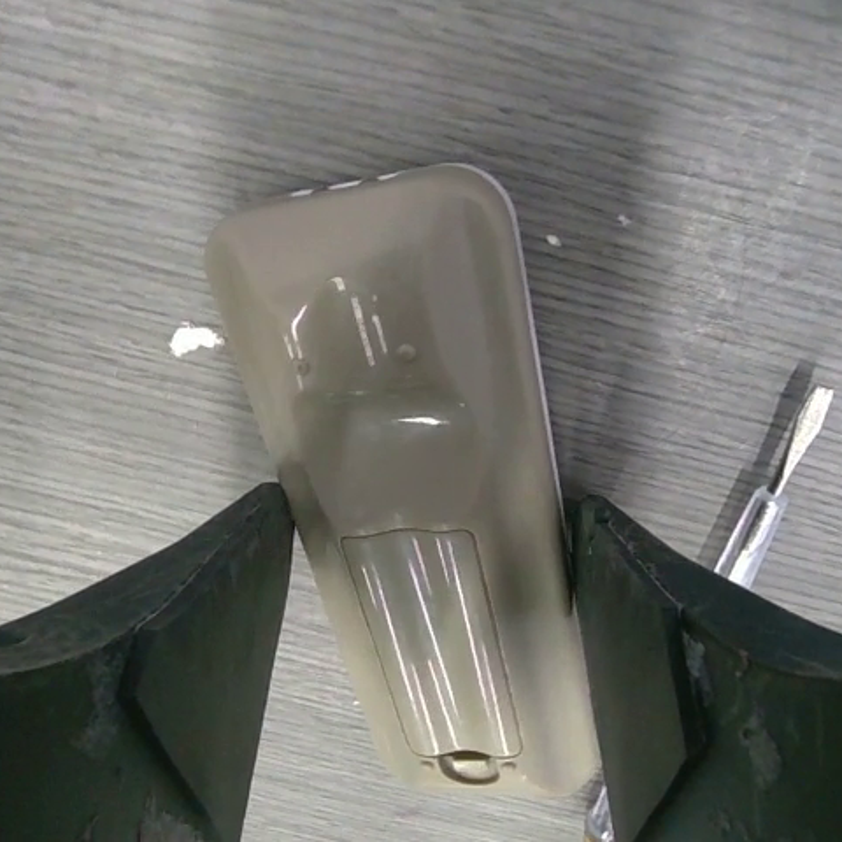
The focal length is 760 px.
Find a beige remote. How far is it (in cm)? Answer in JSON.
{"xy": [416, 439], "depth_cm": 12.4}
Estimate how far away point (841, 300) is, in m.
0.128
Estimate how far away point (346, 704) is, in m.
0.184
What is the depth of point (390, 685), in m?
0.150
